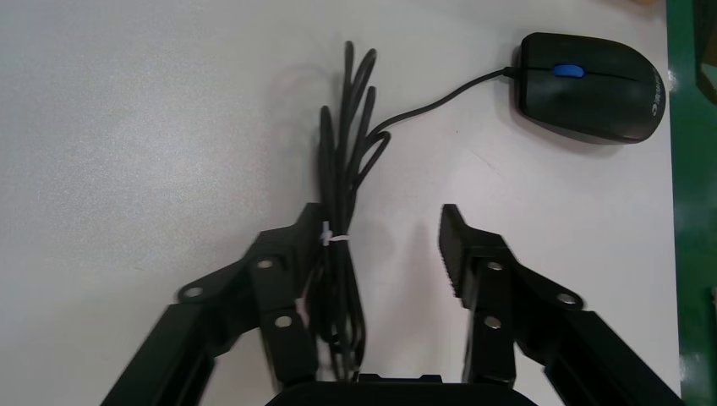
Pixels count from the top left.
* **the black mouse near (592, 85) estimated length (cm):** 9
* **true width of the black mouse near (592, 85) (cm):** 5
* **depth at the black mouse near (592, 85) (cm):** 20
